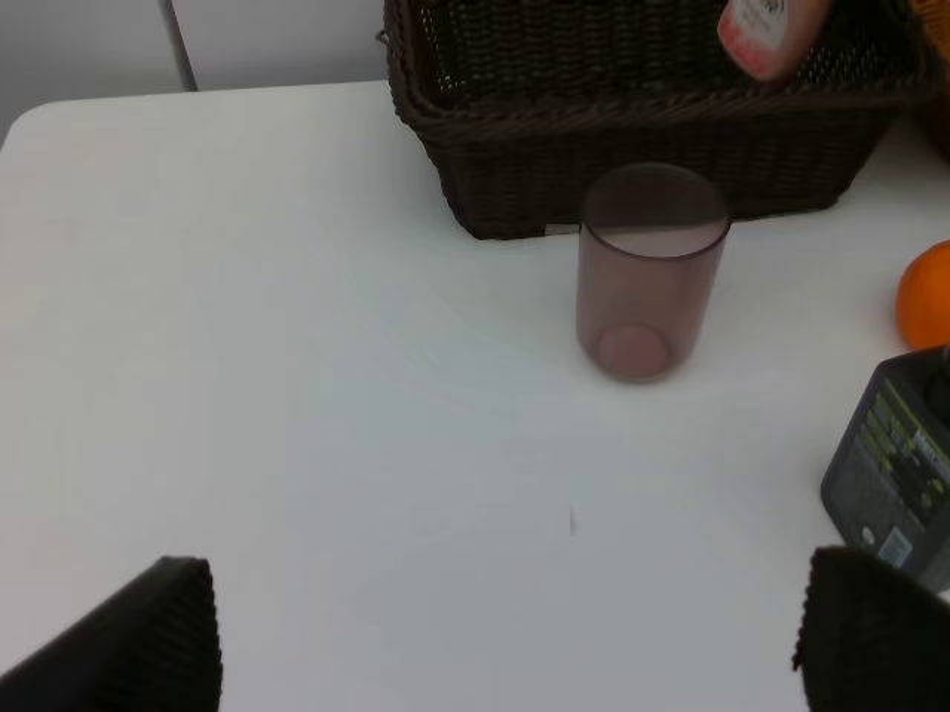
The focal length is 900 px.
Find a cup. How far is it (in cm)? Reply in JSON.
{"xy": [650, 267], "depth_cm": 40.4}
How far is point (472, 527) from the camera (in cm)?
42.8
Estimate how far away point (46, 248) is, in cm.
56.5
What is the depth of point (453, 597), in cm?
40.5
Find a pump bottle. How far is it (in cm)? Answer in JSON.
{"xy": [898, 476], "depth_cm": 36.2}
